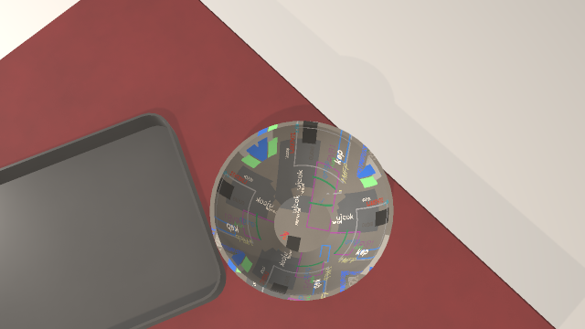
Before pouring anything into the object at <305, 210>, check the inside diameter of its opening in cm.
13
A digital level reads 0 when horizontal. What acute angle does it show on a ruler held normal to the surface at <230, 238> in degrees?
24
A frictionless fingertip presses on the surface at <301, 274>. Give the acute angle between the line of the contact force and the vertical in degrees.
56
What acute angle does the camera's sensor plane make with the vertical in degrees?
72
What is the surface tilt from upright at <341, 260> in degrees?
33
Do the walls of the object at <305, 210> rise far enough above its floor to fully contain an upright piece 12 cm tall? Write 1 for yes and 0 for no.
0
